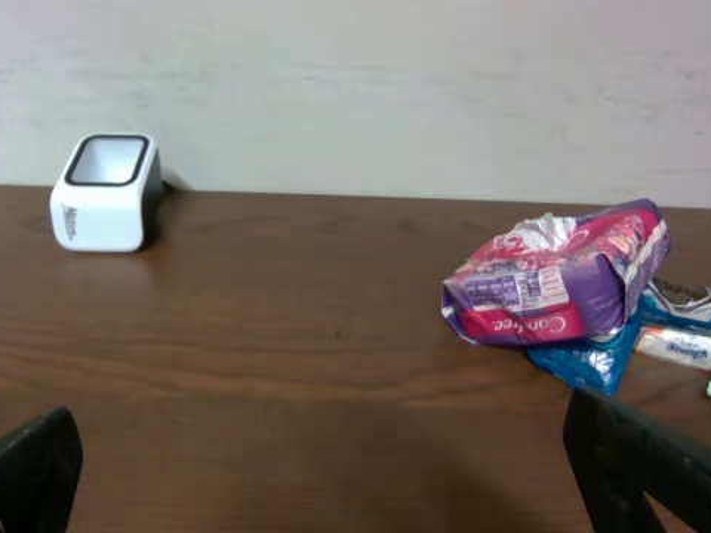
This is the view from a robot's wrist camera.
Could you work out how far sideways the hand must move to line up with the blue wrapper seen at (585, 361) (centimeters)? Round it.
19 centimeters right.
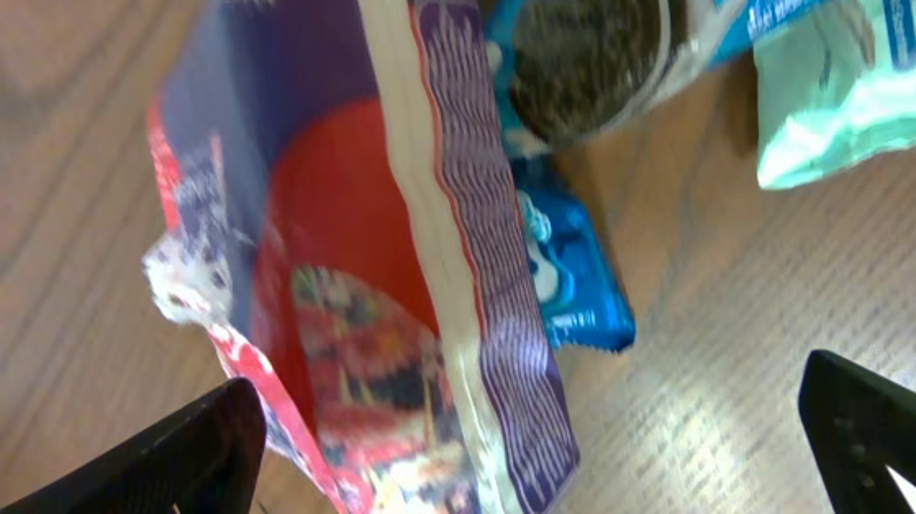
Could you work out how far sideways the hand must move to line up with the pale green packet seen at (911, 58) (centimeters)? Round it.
9 centimeters right.
